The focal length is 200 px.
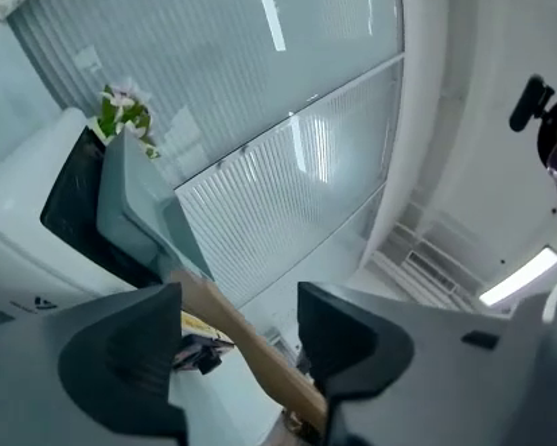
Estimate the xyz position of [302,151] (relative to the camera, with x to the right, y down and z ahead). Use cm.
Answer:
(10.8, -30.5, 84.8)

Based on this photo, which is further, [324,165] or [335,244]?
[335,244]

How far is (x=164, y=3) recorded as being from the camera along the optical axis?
0.248 metres

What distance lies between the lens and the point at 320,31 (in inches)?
21.16

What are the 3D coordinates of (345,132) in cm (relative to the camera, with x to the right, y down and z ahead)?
(35.7, -45.4, 98.0)

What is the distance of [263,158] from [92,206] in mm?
653

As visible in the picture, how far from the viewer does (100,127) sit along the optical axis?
0.827ft

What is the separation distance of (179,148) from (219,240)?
0.450 meters

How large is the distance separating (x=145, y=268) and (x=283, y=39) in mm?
705

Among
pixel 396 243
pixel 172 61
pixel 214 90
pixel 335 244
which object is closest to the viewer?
pixel 172 61

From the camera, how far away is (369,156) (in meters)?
1.332

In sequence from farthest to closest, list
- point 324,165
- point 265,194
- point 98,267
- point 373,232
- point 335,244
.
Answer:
point 373,232 > point 335,244 > point 324,165 > point 265,194 > point 98,267

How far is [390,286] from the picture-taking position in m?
3.536

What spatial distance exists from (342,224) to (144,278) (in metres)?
1.658

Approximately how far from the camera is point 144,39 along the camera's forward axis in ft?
0.917

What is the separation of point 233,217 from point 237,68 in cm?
55.3

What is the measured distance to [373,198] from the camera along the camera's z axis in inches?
73.71

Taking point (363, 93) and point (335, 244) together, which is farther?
point (335, 244)

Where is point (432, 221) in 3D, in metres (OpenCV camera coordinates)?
(2.380, 0.058, 2.878)

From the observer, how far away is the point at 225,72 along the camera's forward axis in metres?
0.448

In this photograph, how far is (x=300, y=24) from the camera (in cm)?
48.0

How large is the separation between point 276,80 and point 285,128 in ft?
0.610

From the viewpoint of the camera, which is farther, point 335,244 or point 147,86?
point 335,244
